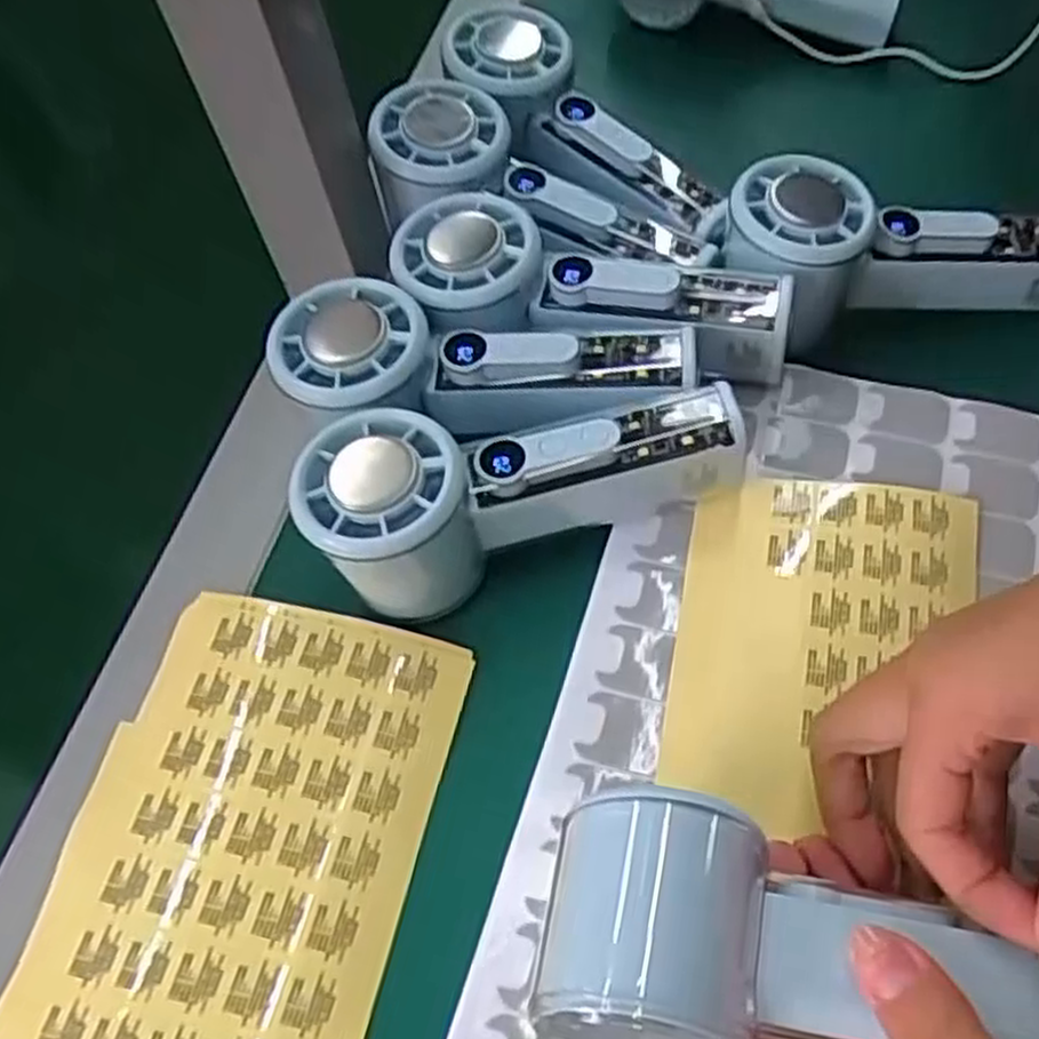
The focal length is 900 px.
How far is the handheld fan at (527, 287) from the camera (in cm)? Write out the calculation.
Opposite edges: (390, 249), (788, 320)
Actual size ≈ 15.7 cm
Size in the image = √((788 − 390)² + (320 − 249)²) = 404 px
Depth = focal length × actual size / size in the image = 900 × 15.7 / 404 = 35.0 cm
